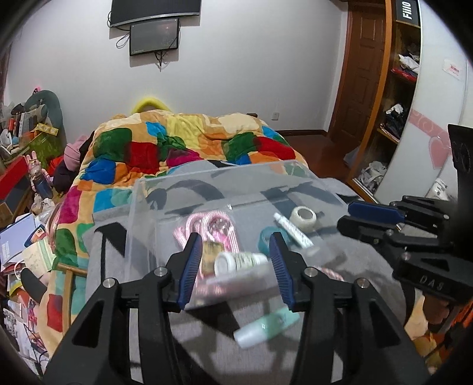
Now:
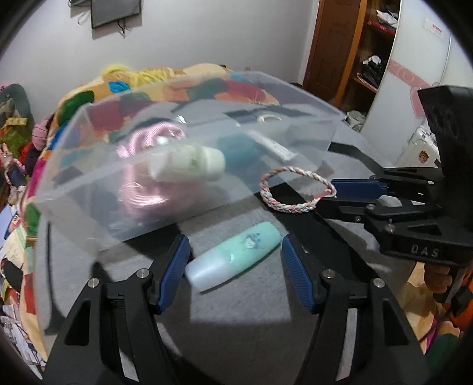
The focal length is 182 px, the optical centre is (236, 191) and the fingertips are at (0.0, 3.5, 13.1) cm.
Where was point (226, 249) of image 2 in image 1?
[262, 323]
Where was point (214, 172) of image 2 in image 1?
[262, 276]
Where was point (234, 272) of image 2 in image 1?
[266, 337]
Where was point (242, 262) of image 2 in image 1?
[272, 332]
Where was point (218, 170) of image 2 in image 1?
[264, 273]
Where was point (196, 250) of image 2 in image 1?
[240, 322]
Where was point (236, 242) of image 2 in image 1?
[269, 318]
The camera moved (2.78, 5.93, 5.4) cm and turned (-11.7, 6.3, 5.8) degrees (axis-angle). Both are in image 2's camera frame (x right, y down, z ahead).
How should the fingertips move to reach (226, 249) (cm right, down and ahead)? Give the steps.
Same point in image 1: (262, 323)
Lens distortion: too large to triangulate
Depth ≈ 11.6 cm
Right of the camera = (x - centre x) × depth / focal length = (226 - 236) × 11.6 / 182 = -0.6 cm
Down from the camera = (y - centre y) × depth / focal length = (249 - 191) × 11.6 / 182 = 3.7 cm
From the fingertips = (right, down, depth) - fingertips = (-0.6, 3.7, 11.6) - (0.0, 3.5, 13.1) = (-0.6, 0.2, -1.5) cm
Between the fingers? yes
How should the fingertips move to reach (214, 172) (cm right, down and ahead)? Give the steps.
Same point in image 1: (262, 276)
Lens distortion: too large to triangulate
Depth ≈ 12.1 cm
Right of the camera = (x - centre x) × depth / focal length = (214 - 236) × 12.1 / 182 = -1.5 cm
Down from the camera = (y - centre y) × depth / focal length = (172 - 191) × 12.1 / 182 = -1.3 cm
From the fingertips = (right, down, depth) - fingertips = (-1.5, -1.3, 12.1) - (0.0, 3.5, 13.1) = (-1.5, -4.8, -1.0) cm
Between the fingers? no
